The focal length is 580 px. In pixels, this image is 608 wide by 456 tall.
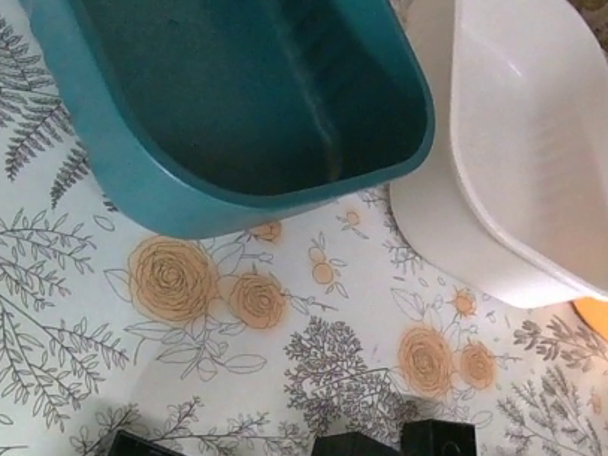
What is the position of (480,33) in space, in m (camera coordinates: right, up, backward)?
(0.136, 0.150, -0.457)

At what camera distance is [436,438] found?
0.266 m

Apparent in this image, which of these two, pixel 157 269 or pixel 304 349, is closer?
pixel 157 269

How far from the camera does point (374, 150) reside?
11.93 inches

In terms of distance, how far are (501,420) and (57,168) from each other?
27.0 cm

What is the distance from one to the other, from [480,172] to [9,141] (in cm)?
29.3

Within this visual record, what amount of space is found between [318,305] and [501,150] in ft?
0.722

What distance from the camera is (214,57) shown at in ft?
1.002

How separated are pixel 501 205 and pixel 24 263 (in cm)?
30.6

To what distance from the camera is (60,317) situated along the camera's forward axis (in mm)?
219

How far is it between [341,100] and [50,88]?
0.478ft

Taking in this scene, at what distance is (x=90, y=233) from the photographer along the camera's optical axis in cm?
23.8

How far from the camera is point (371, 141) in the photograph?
0.305 metres

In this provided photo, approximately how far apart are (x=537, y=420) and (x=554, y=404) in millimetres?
25

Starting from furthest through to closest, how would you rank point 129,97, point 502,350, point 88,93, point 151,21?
1. point 502,350
2. point 151,21
3. point 129,97
4. point 88,93

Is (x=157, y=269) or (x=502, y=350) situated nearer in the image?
(x=157, y=269)

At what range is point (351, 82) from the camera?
316 millimetres

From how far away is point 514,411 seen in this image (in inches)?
13.31

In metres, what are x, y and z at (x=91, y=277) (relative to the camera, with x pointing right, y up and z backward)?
(-0.084, -0.020, -0.231)

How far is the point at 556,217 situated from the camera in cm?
41.2

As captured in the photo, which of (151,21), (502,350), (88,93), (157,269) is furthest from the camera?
(502,350)

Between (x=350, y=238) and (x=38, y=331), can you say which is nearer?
(x=38, y=331)

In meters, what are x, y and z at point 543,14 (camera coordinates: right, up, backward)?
(0.179, 0.159, -0.442)
